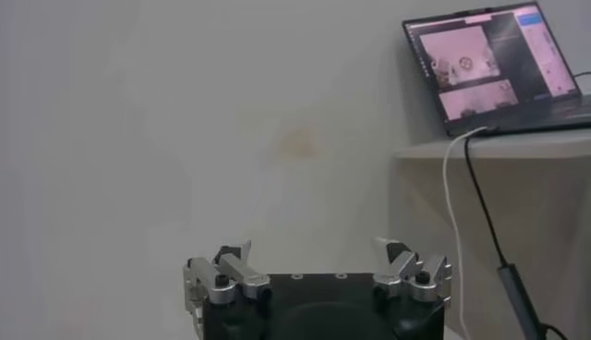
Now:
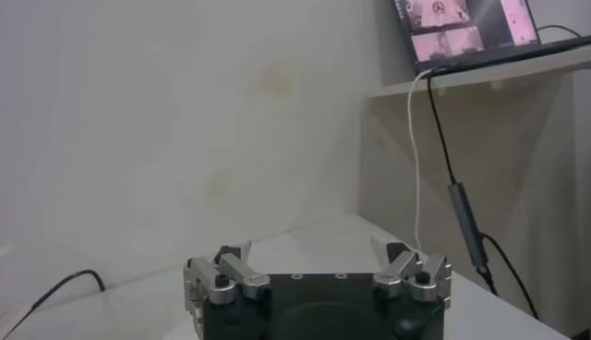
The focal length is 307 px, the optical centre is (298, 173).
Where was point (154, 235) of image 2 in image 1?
[169, 314]
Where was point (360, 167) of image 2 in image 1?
[389, 230]
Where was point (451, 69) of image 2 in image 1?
[488, 132]
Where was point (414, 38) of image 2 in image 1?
[442, 95]
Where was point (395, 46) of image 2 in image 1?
[421, 102]
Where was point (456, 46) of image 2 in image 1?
[488, 101]
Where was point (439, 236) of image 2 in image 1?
[481, 303]
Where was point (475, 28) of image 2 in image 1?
[506, 81]
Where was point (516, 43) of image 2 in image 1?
[553, 94]
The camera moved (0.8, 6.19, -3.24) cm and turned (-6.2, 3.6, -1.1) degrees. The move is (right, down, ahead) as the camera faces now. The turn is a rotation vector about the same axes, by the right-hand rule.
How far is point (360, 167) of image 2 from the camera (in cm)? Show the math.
In image 1: (389, 230)
Lens distortion: small
With the camera's turn undone = (389, 230) rotated by (6.2, -3.6, 1.1) degrees = (366, 197)
Disparity in y = 197 - 167 = 30 px
Pixels from centre = 197 - 173 = 24 px
Depth = (focal length * move down - pixels from centre * move ahead) / disparity = (307 * 6.19 - 24 * (-3.24)) / 30 = (1900.33 - (-77.76)) / 30 = 1978.09 / 30 = 65.9 cm
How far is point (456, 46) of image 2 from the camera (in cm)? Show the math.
In image 1: (488, 101)
Lens distortion: small
With the camera's turn undone = (488, 101) rotated by (6.2, -3.6, 1.1) degrees = (469, 72)
Disparity in y = 72 - 46 = 26 px
Pixels from centre = 72 - 173 = -101 px
Depth = (focal length * move down - pixels from centre * move ahead) / disparity = (307 * 6.19 - (-101) * (-3.24)) / 26 = (1900.33 - 327.24) / 26 = 1573.09 / 26 = 60.5 cm
